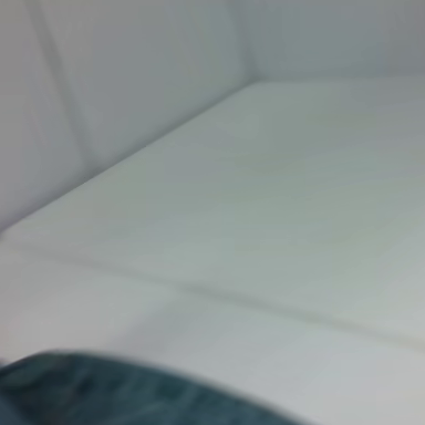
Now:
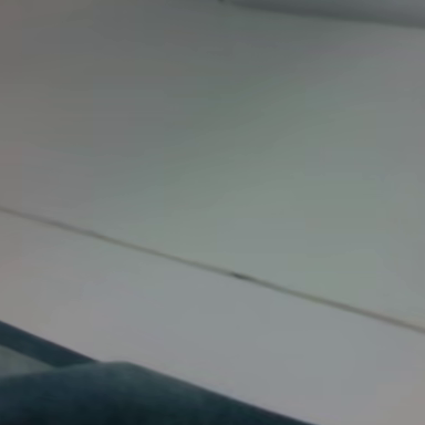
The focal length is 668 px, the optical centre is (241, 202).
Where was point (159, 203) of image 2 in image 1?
[407, 287]
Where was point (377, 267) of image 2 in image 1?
out of view
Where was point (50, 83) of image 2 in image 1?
[297, 181]
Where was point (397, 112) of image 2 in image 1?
out of view
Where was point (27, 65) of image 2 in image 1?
[275, 167]
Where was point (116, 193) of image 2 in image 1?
[369, 280]
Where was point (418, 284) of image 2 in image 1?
out of view
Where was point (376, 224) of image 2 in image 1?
out of view
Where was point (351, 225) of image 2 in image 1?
out of view
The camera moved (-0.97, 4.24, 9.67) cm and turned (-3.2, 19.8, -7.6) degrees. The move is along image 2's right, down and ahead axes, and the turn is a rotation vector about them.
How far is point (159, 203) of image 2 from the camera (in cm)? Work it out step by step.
In image 1: (407, 287)
Lens distortion: small
With the camera's turn undone = (407, 287) rotated by (3.2, -19.8, 7.6) degrees = (163, 253)
Disparity in y = 253 − 203 = 50 px
Pixels from centre = 253 − 202 = 51 px
Depth = (focal length × move down − pixels from centre × move ahead) / disparity = (668 × 4.24 − 51 × 9.67) / 50 = (2832.32 − 493.17) / 50 = 2339.15 / 50 = 46.8 cm
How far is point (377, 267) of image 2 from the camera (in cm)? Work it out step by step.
In image 1: out of view, so can't triangulate
Depth ≈ 40.5 cm
